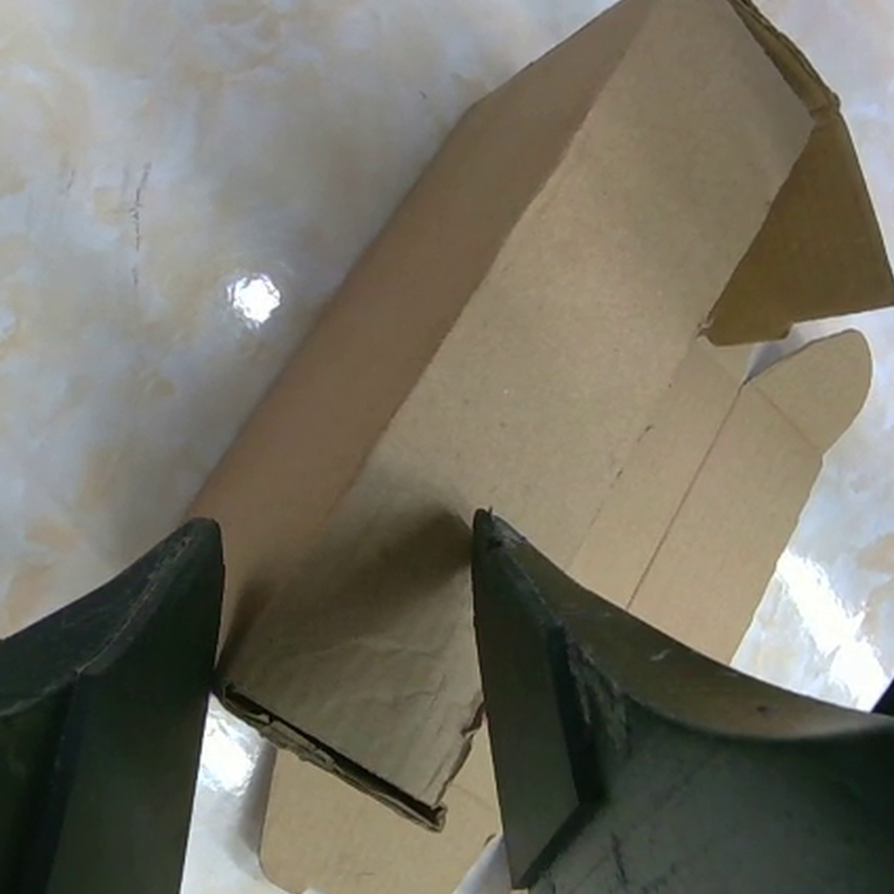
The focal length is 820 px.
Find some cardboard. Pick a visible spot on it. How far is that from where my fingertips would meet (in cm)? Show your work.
Where the fingertips would meet: at (344, 538), depth: about 14.9 cm
Cardboard: at (657, 190), depth: about 16.8 cm
Ahead = object depth - fingertip depth = 16.8 - 14.9 = 1.9 cm
Right of the fingertips: about 6.4 cm
Down from the fingertips: about -6.9 cm
Total distance = sqrt(ahead^2 + right^2 + down^2) = sqrt(1.9^2 + 6.4^2 + (-6.9)^2) = 9.6 cm
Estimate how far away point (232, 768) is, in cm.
22.4
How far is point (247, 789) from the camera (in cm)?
22.6
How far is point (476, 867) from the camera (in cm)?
25.3
